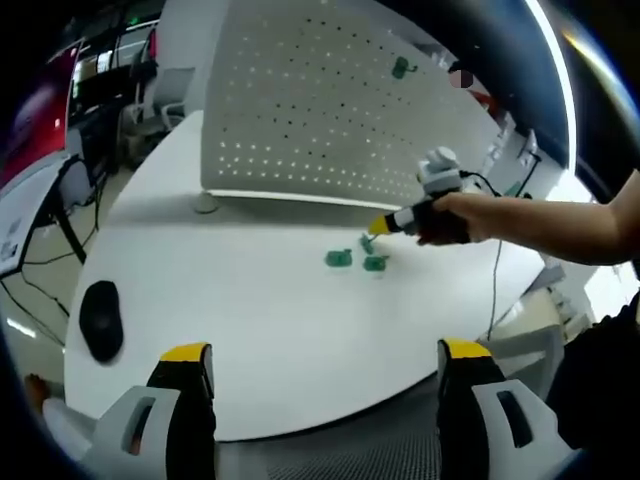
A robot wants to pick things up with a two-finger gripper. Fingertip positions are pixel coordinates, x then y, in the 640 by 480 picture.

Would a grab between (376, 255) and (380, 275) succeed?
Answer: Yes

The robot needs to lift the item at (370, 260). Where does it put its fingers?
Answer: [[358, 260], [388, 264]]

